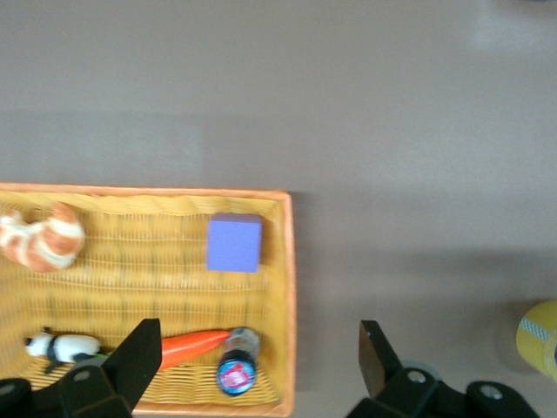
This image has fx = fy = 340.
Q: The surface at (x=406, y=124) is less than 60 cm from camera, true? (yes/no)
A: Yes
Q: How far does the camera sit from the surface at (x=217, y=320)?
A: About 46.3 cm
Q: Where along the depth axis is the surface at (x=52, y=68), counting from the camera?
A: About 43.0 cm
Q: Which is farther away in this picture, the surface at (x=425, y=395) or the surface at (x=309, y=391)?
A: The surface at (x=309, y=391)
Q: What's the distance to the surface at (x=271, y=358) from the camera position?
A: About 44.9 cm
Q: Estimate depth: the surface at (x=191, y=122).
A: About 44.2 cm
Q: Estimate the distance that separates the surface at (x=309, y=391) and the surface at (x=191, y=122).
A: About 41.0 cm
